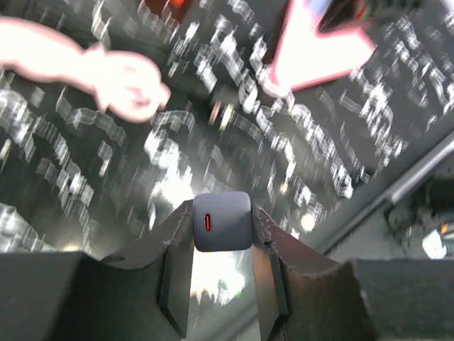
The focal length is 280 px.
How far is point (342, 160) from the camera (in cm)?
38.6
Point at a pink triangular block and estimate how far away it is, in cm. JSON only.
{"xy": [309, 58], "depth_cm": 34.2}
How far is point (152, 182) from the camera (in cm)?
30.3
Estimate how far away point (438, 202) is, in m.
0.391
